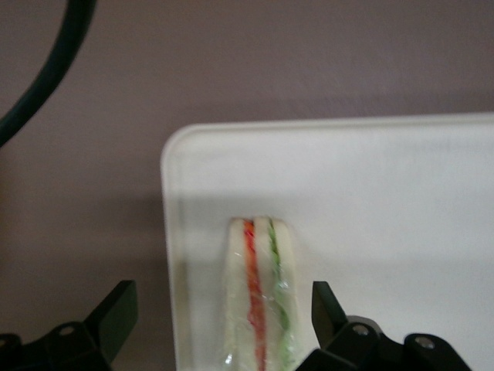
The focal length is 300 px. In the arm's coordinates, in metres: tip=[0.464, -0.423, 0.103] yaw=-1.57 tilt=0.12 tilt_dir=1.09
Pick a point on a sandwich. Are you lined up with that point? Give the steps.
Sandwich: at (259, 342)
Spot straight below the gripper: (244, 242)
Gap right in the image ≈ 0.014 m
Gap up in the image ≈ -0.076 m
Image right, in the arm's axes = (cos(yaw), sin(yaw)) = (cos(-1.57), sin(-1.57)) = (0.001, -1.000)
Image up, in the arm's axes = (-sin(yaw), cos(yaw)) = (1.000, 0.001)
Move = gap right × image right + gap up × image up = 0.014 × (0.001, -1.000) + (-0.076) × (1.000, 0.001) = (-0.076, -0.014) m
New position = tip + move = (0.464, -0.423) + (-0.076, -0.014) = (0.388, -0.437) m
Distance to move = √((-0.076)² + (-0.014)²) = 0.077 m
Lined up (within 0.02 m)? 0.077 ≥ 0.02, so no
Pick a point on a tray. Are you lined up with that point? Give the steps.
Tray: at (384, 200)
Spot straight below the gripper: (244, 242)
Gap right in the image ≈ 0.114 m
Gap up in the image ≈ 0.033 m
Image right, in the arm's axes = (cos(yaw), sin(yaw)) = (cos(-1.57), sin(-1.57)) = (0.001, -1.000)
Image up, in the arm's axes = (-sin(yaw), cos(yaw)) = (1.000, 0.001)
Move = gap right × image right + gap up × image up = 0.114 × (0.001, -1.000) + 0.033 × (1.000, 0.001) = (0.033, -0.114) m
New position = tip + move = (0.464, -0.423) + (0.033, -0.114) = (0.497, -0.537) m
Distance to move = √(0.033² + (-0.114)²) = 0.119 m
Lined up (within 0.02 m)? 0.119 ≥ 0.02, so no
